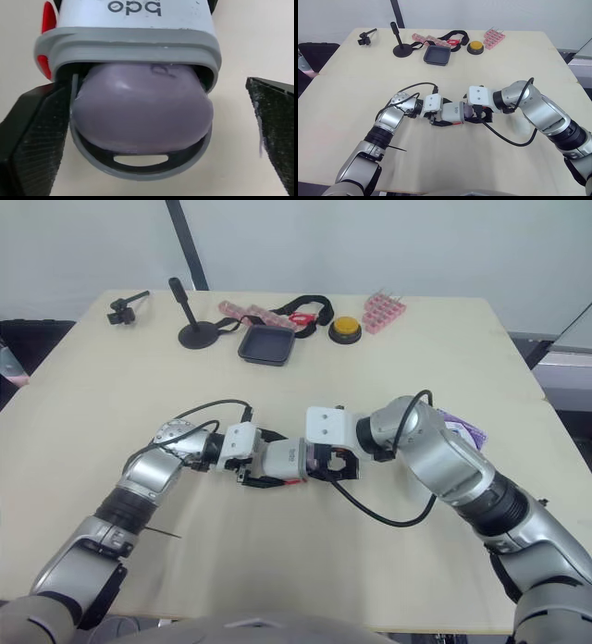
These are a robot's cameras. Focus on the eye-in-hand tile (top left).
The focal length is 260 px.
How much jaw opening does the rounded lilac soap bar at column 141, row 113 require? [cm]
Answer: 3.1 cm.
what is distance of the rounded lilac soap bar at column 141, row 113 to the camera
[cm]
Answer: 8.4 cm.
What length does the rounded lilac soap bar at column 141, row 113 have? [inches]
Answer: 1.9 in.
